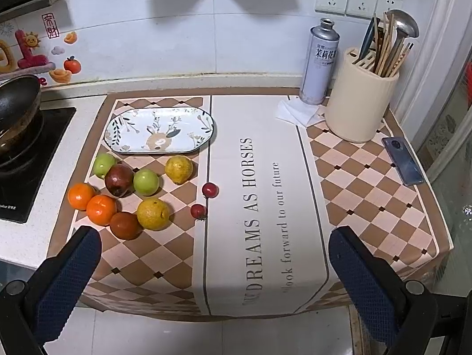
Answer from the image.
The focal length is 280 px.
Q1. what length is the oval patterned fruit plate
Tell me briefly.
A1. I'd put the oval patterned fruit plate at 28.3 cm.

